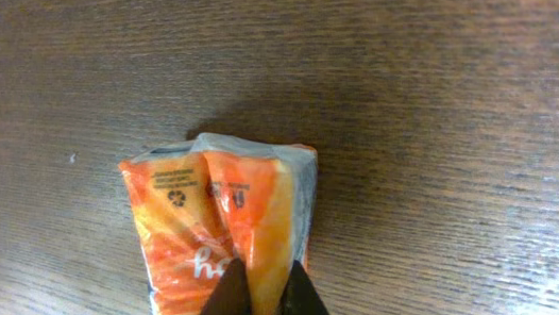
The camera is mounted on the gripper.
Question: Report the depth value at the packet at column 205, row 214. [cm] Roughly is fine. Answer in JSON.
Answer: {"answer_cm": 9}

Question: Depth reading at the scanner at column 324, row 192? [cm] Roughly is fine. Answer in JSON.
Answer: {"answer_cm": null}

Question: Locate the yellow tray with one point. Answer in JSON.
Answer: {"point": null}

